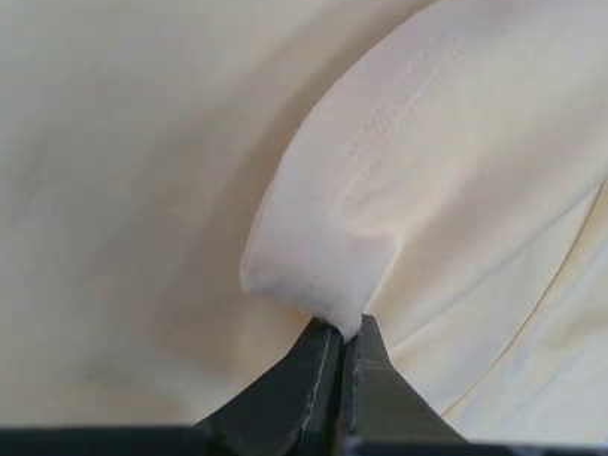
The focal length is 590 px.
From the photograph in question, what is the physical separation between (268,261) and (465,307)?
0.085m

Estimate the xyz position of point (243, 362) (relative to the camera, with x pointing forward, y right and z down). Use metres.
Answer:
(0.175, -0.018, 0.040)

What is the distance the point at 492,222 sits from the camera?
185 millimetres

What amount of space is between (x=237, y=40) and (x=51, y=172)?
60mm

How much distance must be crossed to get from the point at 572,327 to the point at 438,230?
0.098 m

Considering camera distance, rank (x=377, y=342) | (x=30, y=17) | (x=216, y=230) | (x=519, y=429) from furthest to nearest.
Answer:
(x=519, y=429), (x=216, y=230), (x=30, y=17), (x=377, y=342)

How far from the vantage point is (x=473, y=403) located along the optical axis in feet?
0.694

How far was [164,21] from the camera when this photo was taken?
158mm

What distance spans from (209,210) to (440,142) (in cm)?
7.2

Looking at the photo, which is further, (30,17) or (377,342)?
(30,17)

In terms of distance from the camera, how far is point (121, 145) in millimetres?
155

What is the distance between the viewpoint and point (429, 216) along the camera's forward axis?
7.08 inches

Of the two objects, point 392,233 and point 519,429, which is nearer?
point 392,233

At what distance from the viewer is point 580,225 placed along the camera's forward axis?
9.16 inches

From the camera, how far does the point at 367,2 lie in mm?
184

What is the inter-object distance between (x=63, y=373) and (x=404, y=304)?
0.096m

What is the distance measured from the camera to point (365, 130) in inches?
6.66

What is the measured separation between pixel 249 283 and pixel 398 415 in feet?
0.272

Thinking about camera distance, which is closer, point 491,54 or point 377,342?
point 377,342

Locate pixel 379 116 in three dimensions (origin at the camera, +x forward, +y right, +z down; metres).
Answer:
(0.170, 0.022, -0.032)

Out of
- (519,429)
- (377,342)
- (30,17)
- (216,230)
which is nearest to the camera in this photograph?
(377,342)

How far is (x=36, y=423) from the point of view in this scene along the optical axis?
0.151 m

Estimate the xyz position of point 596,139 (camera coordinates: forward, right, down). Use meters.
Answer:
(0.188, 0.098, -0.030)
